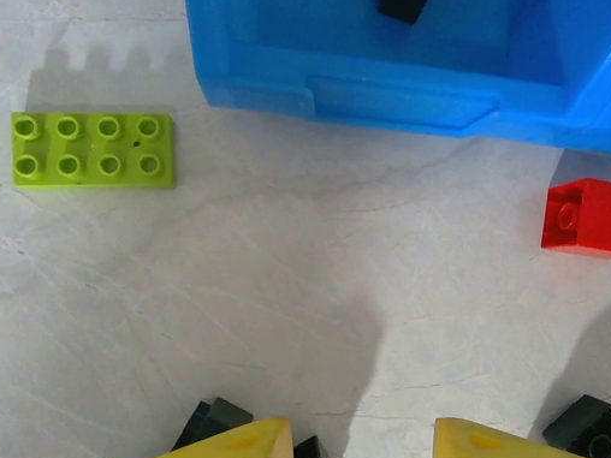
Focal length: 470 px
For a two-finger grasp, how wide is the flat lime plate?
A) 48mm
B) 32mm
B)
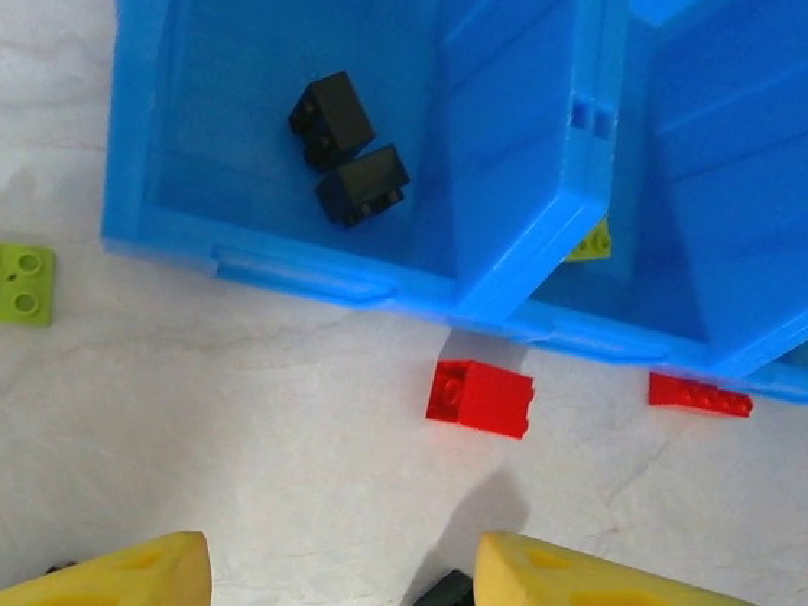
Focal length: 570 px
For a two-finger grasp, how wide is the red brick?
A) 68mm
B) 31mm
B)
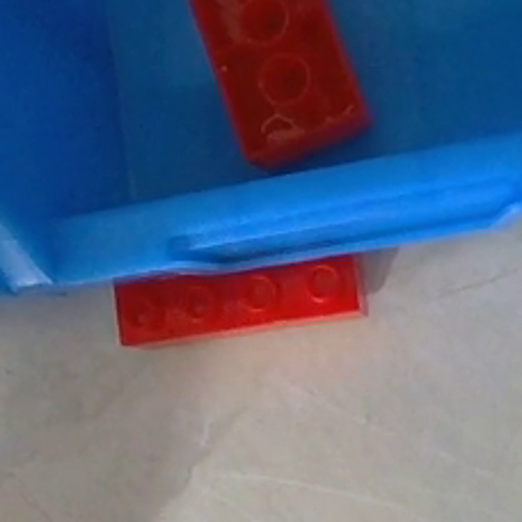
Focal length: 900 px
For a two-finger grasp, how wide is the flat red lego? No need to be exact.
16mm
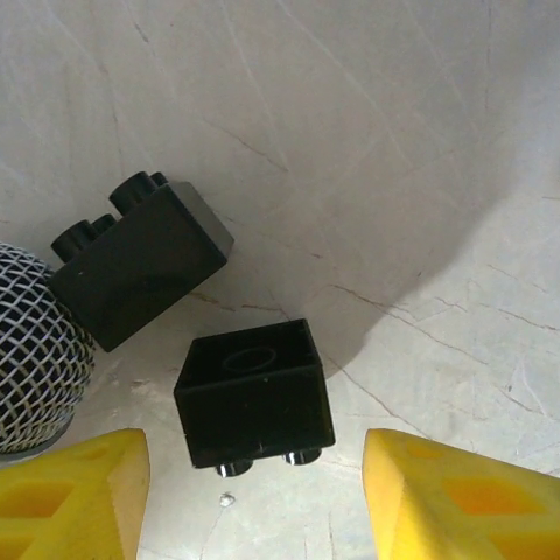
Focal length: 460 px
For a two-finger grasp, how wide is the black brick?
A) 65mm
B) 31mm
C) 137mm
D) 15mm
B)
